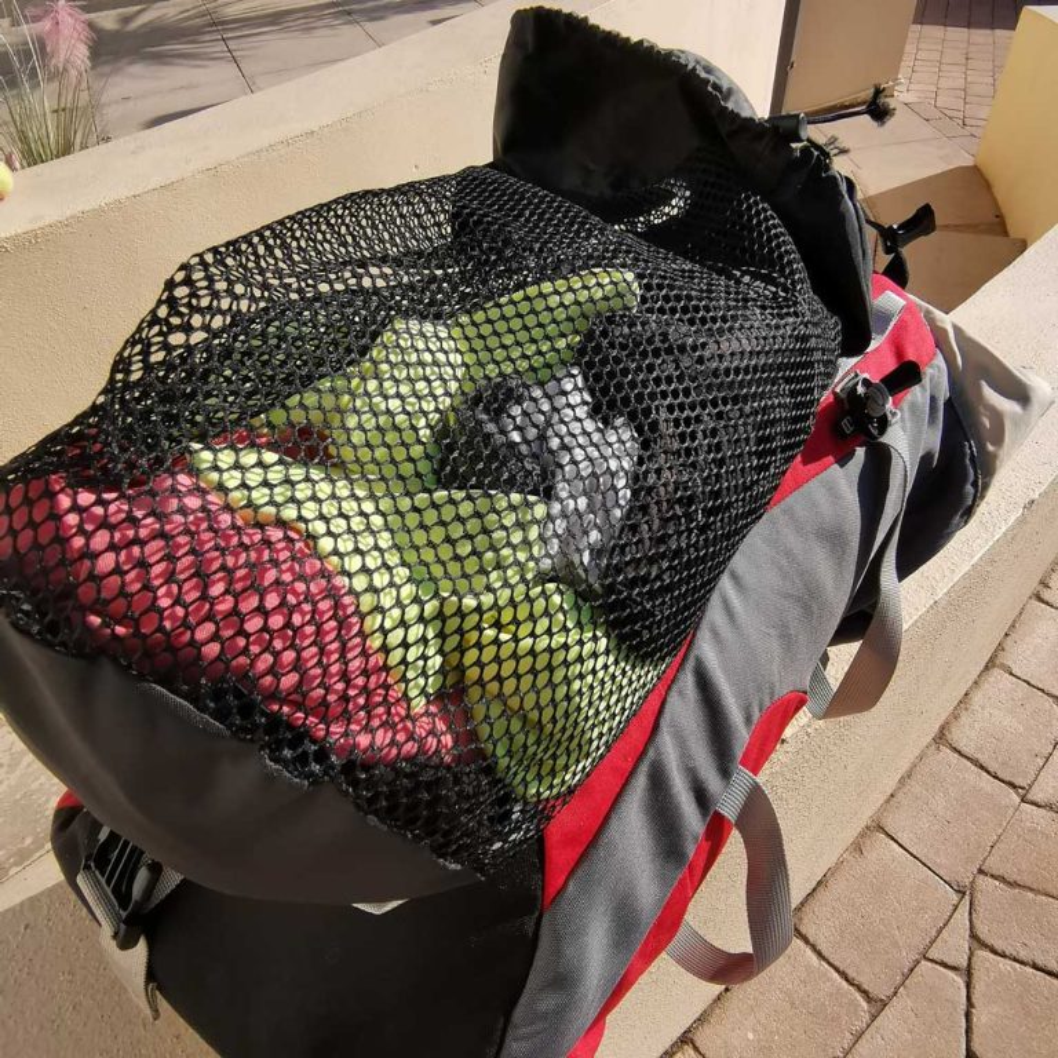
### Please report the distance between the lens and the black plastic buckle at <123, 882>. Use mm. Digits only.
761

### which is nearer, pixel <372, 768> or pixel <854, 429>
pixel <372, 768>

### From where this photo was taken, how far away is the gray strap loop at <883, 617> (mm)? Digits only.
812

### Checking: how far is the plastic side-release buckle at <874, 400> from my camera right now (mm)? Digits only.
774

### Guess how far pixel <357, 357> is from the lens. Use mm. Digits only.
646

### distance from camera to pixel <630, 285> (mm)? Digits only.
686

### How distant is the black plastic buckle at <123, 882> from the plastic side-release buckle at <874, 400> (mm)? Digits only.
464

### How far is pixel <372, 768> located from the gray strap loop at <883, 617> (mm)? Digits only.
348

